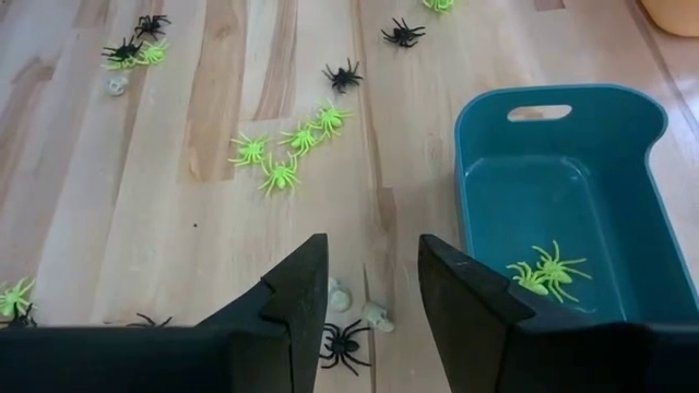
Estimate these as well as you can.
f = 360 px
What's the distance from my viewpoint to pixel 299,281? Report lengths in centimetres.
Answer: 7.4 centimetres
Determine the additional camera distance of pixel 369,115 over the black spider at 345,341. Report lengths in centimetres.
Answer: 6.1 centimetres
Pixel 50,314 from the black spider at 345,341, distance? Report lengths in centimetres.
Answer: 18.9 centimetres
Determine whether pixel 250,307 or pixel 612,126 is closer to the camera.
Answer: pixel 250,307
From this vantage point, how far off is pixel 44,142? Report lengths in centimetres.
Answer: 28.1 centimetres
